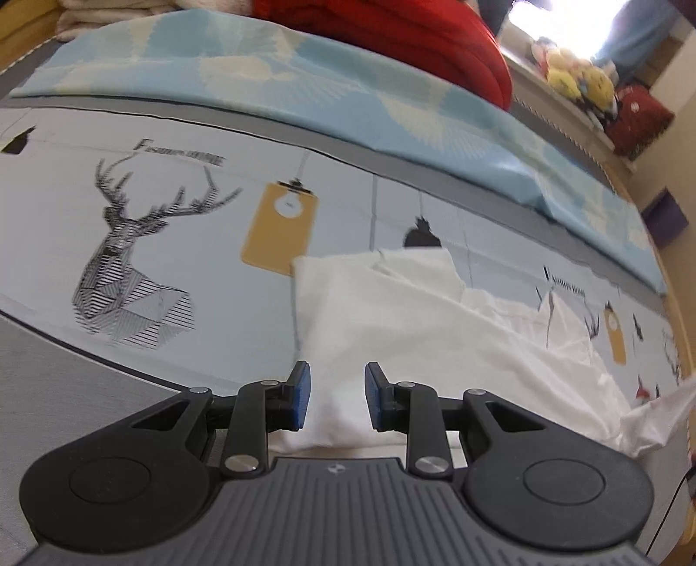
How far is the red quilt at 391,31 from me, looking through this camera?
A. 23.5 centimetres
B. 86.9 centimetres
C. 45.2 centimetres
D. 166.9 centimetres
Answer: C
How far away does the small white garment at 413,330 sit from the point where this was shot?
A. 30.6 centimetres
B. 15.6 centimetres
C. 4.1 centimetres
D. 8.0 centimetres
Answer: A
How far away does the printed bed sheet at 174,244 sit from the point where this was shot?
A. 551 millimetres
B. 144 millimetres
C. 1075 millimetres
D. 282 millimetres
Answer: D
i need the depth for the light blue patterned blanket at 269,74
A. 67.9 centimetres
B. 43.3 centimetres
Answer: B
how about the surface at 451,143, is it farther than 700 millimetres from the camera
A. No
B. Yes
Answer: A
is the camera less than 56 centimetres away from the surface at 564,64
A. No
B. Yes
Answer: A
